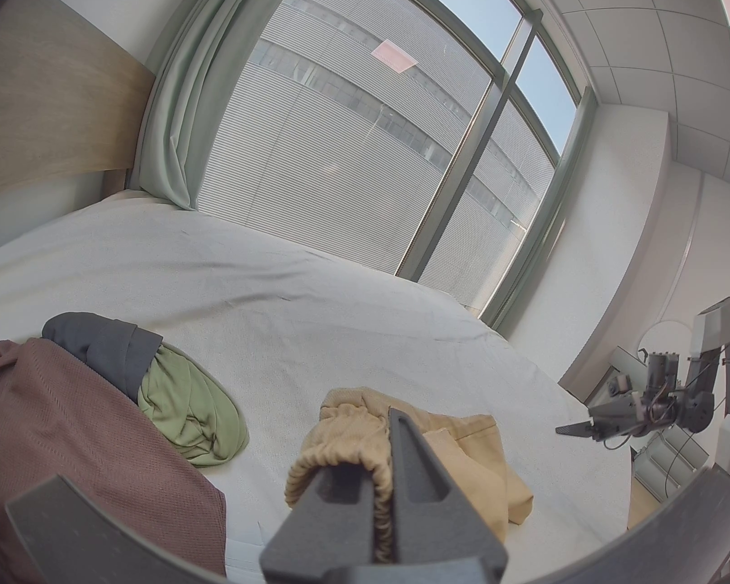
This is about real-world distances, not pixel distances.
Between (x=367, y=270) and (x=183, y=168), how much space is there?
0.961m

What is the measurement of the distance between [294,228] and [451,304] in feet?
3.341

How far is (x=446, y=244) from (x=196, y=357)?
1552 mm

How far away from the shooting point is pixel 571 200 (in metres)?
1.576

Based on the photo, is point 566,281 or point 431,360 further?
point 566,281

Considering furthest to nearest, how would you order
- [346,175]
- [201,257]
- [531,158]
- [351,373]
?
[531,158] > [346,175] > [201,257] > [351,373]

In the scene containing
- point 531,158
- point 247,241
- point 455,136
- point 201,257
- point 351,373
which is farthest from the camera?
point 531,158

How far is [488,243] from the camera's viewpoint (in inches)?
67.75

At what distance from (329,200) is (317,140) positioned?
0.320 m

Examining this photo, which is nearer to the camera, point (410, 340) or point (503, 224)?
point (410, 340)

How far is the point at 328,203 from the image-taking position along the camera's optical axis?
3.991 feet

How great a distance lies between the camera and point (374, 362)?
477 mm

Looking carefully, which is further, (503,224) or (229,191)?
(503,224)

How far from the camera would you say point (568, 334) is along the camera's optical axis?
1.485 meters

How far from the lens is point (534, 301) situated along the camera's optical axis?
1.777 metres

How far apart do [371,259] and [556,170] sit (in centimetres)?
190.8

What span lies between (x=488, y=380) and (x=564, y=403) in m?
0.448

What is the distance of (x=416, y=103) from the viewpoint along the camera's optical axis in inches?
44.10

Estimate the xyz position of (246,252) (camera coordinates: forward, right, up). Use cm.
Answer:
(69.4, -37.4, 12.4)

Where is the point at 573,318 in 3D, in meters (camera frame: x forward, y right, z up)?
(1.473, 1.681, -0.220)

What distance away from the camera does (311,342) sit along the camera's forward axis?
442mm

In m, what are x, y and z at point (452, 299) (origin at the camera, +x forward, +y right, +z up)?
(1.616, 0.624, -0.050)

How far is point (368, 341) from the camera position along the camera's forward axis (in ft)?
1.797
